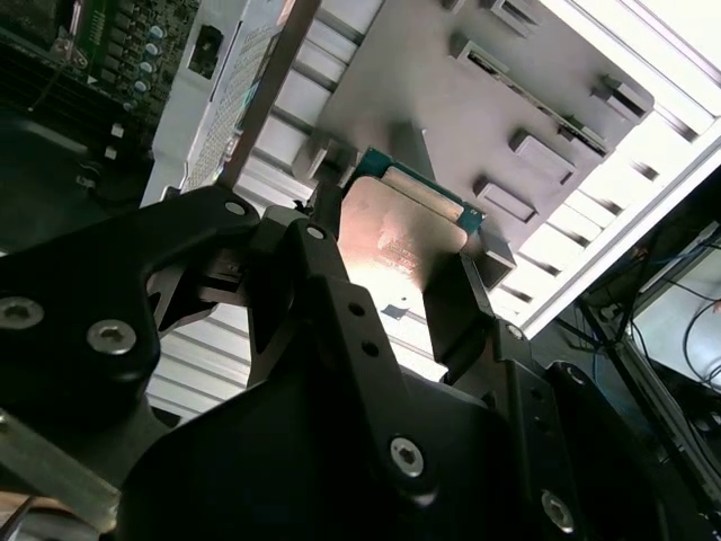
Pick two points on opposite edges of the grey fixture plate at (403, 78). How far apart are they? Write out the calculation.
Real size ≈ 21.4 cm
Opposite edges: (371, 29), (593, 167)
Size in the image = √((593 − 371)² + (167 − 29)²) = 261 px
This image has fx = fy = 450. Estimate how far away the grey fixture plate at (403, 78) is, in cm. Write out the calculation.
Distance from the camera = focal length × real size / size in the image = 450 × 21.4 / 261 = 36.9 cm
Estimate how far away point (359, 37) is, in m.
0.33
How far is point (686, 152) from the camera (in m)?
0.37
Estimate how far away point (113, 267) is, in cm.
7.5
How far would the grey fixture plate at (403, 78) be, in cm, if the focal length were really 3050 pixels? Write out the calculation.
Distance from the camera = focal length × real size / size in the image = 3050 × 21.4 / 261 = 250.1 cm
